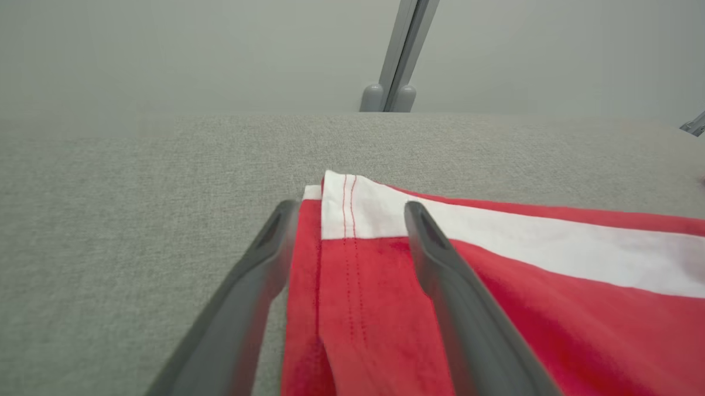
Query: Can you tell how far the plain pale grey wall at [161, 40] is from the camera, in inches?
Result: 16.4
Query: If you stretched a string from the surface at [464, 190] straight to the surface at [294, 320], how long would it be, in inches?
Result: 5.7
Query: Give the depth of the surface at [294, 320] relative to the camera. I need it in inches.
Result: 5.0
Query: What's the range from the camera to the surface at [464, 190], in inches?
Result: 8.1
